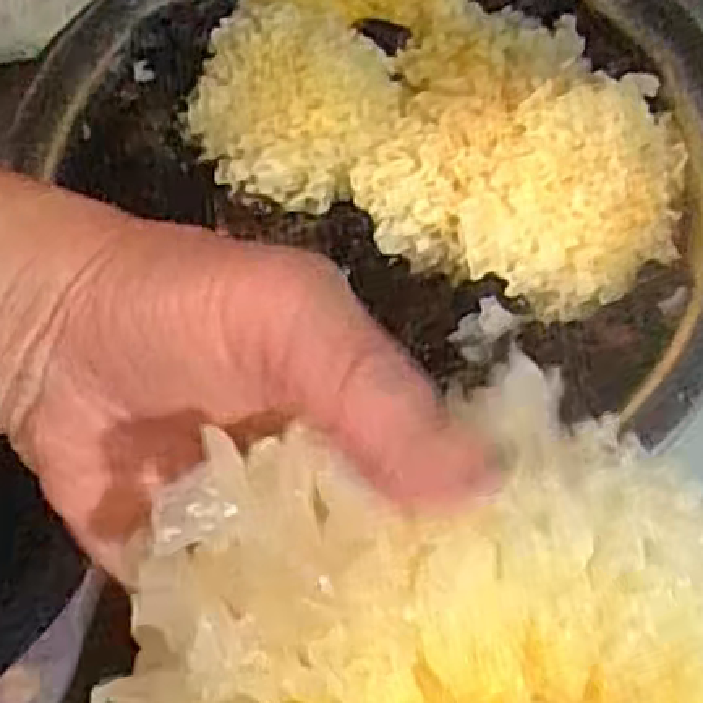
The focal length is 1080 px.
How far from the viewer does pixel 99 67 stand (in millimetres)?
676

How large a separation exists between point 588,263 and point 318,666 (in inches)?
17.08

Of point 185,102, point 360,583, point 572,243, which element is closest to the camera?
point 360,583

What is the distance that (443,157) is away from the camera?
619mm

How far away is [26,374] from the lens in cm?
24.5

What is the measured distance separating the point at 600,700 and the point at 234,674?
0.232 feet

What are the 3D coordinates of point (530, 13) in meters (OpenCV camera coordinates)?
(0.110, -0.207, 0.646)

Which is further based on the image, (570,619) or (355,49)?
(355,49)

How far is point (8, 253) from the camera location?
9.69 inches

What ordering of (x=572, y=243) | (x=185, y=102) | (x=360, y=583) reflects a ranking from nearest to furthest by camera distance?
(x=360, y=583)
(x=572, y=243)
(x=185, y=102)

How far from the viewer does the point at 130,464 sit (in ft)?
0.80

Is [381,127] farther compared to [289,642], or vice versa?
[381,127]

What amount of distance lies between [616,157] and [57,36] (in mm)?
352

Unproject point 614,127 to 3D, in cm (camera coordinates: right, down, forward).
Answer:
(14.9, -12.7, 60.1)

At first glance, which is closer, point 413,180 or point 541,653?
point 541,653

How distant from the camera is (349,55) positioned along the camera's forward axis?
25.04 inches

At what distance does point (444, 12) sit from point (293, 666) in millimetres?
510

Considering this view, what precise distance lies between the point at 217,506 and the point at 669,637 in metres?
0.09

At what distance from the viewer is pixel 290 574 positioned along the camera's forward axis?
0.21m

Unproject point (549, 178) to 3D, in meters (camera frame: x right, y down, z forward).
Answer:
(0.109, -0.095, 0.585)

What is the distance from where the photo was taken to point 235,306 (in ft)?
0.71

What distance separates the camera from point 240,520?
215 millimetres

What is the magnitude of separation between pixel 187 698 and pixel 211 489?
45 millimetres
